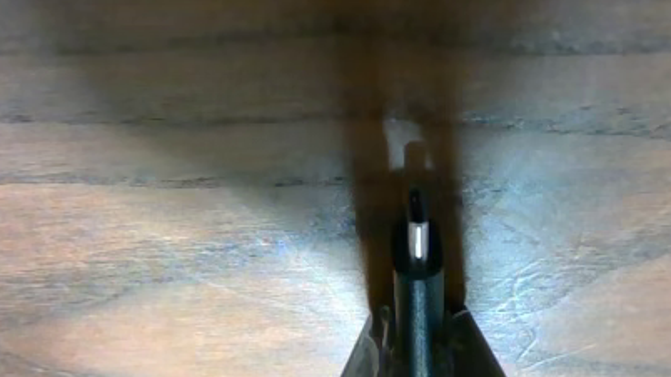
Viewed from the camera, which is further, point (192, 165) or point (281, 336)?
point (281, 336)

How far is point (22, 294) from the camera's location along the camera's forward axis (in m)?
0.093

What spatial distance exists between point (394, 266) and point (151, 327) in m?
0.046

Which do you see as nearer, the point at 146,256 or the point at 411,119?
the point at 411,119

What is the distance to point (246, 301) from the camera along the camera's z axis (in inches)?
3.62

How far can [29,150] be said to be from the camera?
0.069m

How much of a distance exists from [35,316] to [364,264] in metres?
0.056

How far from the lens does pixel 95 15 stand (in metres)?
0.055

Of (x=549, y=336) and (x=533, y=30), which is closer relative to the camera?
(x=533, y=30)

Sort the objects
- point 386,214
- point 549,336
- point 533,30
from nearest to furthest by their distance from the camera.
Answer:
point 533,30 → point 386,214 → point 549,336

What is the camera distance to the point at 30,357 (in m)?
0.109

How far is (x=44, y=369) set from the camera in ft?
0.368

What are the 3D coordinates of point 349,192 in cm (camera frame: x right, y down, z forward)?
(0.2, 0.0, 7.2)

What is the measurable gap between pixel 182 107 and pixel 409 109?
0.025 metres

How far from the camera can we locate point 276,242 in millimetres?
80

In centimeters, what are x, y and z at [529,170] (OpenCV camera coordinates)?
(2.5, -0.2, 6.7)

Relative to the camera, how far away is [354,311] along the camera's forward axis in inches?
3.69

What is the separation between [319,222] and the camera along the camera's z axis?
77 millimetres

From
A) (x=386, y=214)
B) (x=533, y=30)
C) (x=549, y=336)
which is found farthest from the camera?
(x=549, y=336)

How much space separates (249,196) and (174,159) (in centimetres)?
1.0

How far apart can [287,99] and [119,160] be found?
0.023 metres

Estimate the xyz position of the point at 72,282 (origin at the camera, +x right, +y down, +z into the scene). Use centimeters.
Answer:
(-4.0, 1.4, 8.9)

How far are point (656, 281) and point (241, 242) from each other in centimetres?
6.7
